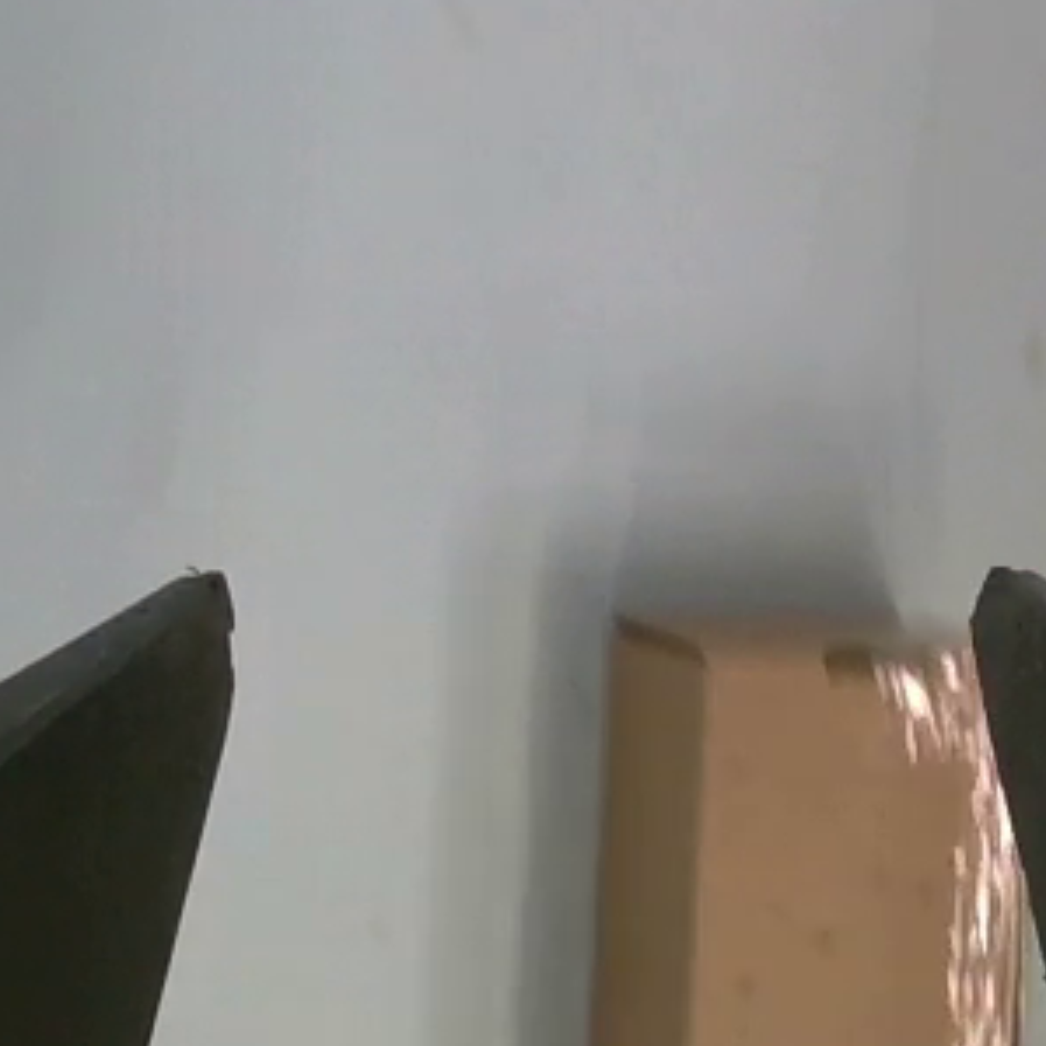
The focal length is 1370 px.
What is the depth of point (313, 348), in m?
0.311
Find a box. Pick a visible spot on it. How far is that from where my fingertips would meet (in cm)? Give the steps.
Where the fingertips would meet: pixel (600, 572), depth ≈ 14.9 cm
Box: pixel (771, 1026), depth ≈ 30.0 cm
Ahead = object depth − fingertip depth = 30.0 − 14.9 = 15.1 cm
Right of the fingertips ≈ 3.6 cm
Down from the fingertips ≈ 11.8 cm
Total distance = √(ahead² + right² + down²) = √(15.1² + 3.6² + 11.8²) = 19.5 cm
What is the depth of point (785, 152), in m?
0.365
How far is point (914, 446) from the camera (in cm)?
38.0
